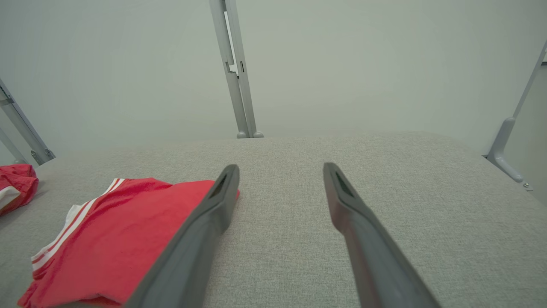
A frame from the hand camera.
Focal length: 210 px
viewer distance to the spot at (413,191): 30 cm
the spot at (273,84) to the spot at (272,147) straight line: 35 cm
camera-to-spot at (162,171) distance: 41 cm
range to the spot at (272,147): 46 cm
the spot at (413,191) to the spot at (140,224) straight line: 37 cm
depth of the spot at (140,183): 33 cm
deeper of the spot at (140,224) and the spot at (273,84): the spot at (273,84)
